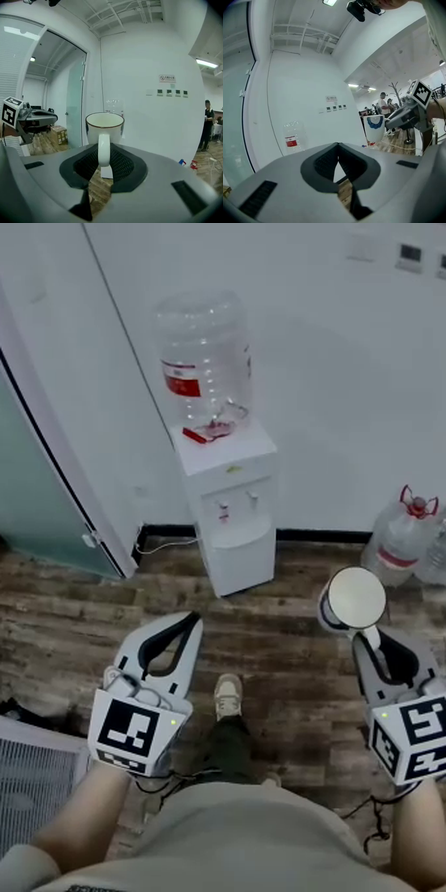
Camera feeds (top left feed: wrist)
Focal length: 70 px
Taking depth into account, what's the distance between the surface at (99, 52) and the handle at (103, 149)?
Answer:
1846 mm
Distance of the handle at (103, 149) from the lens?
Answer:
85 mm
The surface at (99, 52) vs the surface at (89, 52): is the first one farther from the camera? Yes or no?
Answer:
Yes
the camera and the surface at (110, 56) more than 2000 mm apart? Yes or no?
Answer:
No
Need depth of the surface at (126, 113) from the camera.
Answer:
1036 mm
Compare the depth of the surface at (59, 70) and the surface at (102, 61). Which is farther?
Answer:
The surface at (59, 70)
